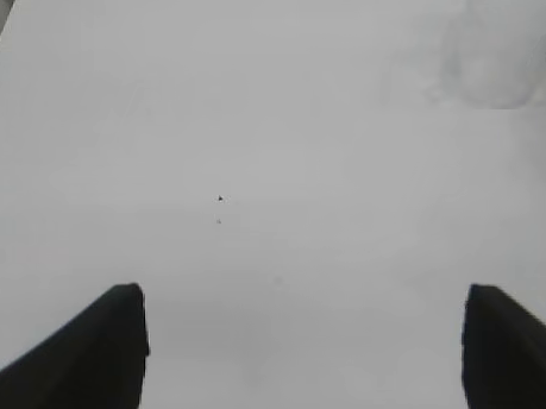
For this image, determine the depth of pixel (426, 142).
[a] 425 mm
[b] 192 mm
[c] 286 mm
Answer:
[a]
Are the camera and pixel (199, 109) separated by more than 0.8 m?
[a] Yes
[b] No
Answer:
[b]
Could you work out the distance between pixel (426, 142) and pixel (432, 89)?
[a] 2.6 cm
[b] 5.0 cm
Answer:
[b]
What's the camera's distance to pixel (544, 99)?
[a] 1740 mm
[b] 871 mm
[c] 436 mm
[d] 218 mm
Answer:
[c]
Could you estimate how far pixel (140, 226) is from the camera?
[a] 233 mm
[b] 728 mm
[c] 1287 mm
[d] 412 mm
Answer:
[d]
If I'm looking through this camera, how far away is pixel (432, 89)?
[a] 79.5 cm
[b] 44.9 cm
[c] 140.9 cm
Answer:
[b]
